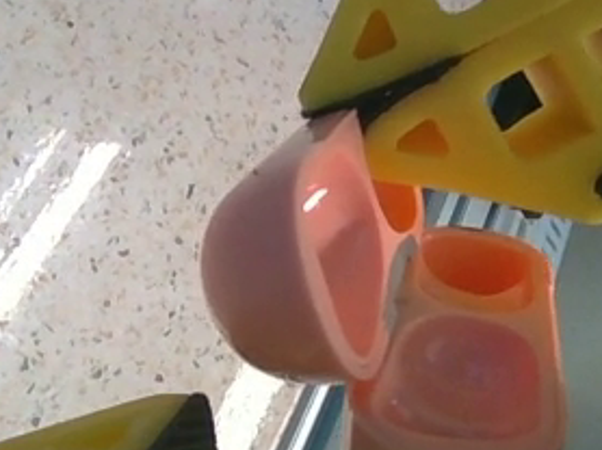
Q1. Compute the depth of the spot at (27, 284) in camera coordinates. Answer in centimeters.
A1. 26.5 cm

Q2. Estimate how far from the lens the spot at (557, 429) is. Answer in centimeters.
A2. 7.9 cm

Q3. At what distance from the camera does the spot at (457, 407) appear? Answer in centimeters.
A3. 8.2 cm

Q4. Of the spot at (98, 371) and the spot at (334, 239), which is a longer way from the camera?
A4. the spot at (98, 371)

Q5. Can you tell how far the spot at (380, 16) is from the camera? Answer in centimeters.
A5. 9.6 cm

